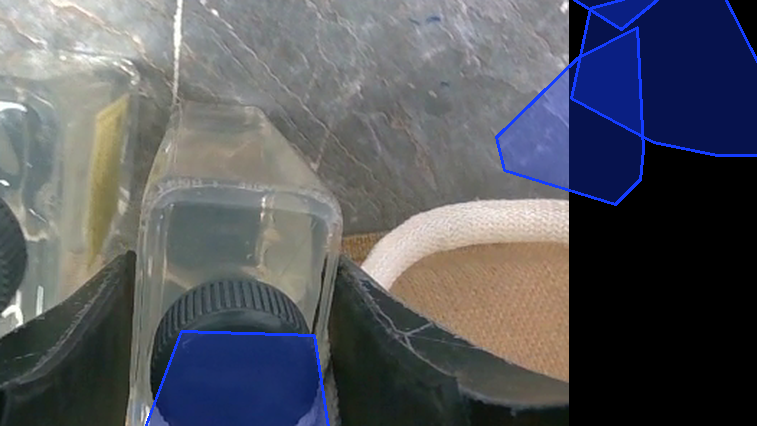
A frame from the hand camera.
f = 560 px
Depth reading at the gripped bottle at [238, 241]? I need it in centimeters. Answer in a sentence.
I'd estimate 13.1 centimeters.
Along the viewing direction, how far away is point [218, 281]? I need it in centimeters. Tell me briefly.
Approximately 12.3 centimeters.
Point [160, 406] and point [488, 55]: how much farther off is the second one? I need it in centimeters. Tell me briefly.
About 16.9 centimeters further away.
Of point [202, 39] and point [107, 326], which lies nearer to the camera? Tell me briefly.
Point [107, 326], I think.
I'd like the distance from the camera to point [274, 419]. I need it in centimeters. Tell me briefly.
About 11.8 centimeters from the camera.
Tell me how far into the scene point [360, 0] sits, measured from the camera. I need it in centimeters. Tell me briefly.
Close to 26.9 centimeters.
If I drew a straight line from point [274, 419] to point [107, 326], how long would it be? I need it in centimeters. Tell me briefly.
Just about 4.0 centimeters.
